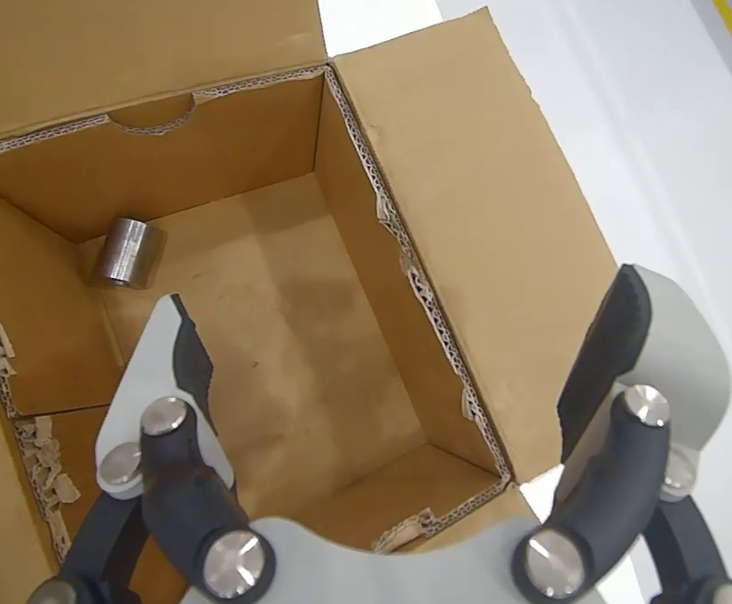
Does the point at (673, 143) lie beyond 190 centimeters of the camera?
(1) Yes (2) No
-> 2
Does the point at (195, 129) lie beyond 10 centimeters of the camera?
(1) Yes (2) No
-> 1
Does the point at (341, 449) lie beyond 60 centimeters of the camera?
(1) No (2) Yes
-> 1
